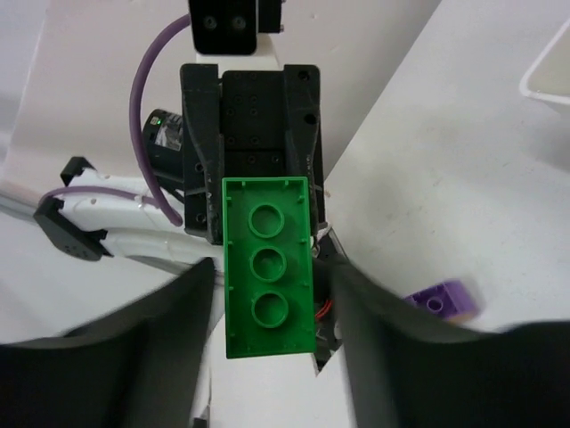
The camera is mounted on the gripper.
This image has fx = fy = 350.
camera range to the tray @ <552, 76>: 24.2 centimetres
point <105, 170> z-depth: 70.0 centimetres
camera-nearest of point <165, 167> and point <356, 28>: Point <165, 167>
farther item, point <202, 325> vs point <102, 184>: Point <102, 184>
nearer to lens (point <386, 184> / point <289, 327>): Point <289, 327>
point <102, 184> distance from the tray @ <552, 76>: 43.5 centimetres
